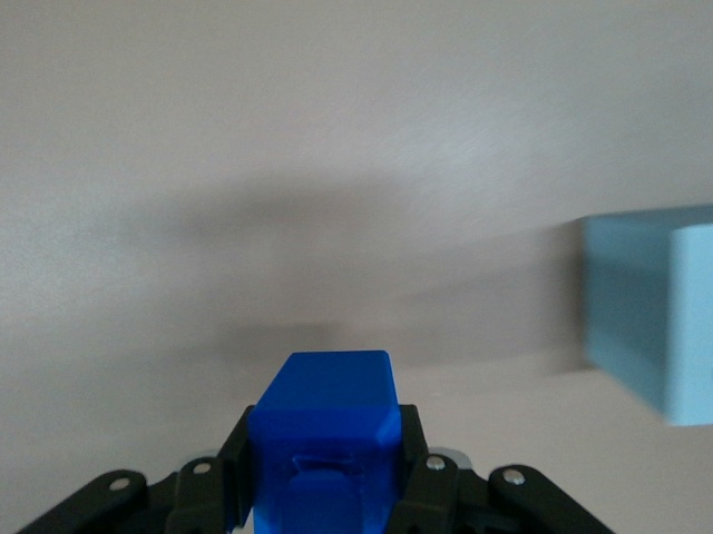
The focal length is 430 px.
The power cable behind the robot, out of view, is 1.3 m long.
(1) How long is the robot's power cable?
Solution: The power cable is 1.3 m long.
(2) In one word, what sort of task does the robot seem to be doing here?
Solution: Manipulation
(3) How far does point [255, 120] lie from the point of view of this shot (inches)? Reply in plain English.
Solution: That's 9.8 inches.
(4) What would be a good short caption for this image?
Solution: Blue shapes over a grey surface
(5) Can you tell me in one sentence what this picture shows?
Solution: A bright blue piece sits between black gripper parts at the bottom of the view, with a light blue block to the right on a plain grey surface.
